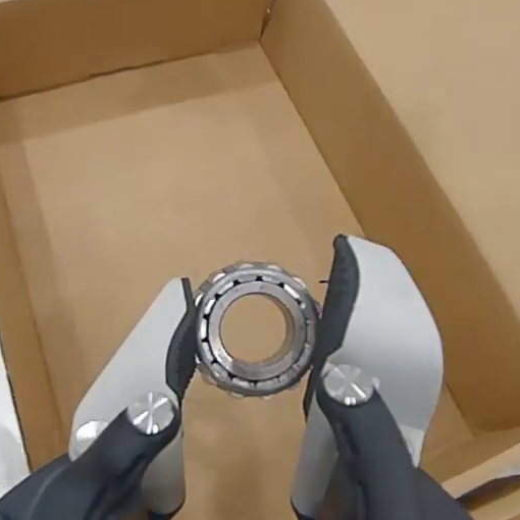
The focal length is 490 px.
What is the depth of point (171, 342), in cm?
10.7
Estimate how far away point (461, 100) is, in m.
0.251
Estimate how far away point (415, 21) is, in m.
0.271
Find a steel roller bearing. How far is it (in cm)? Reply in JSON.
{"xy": [283, 368], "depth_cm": 11.8}
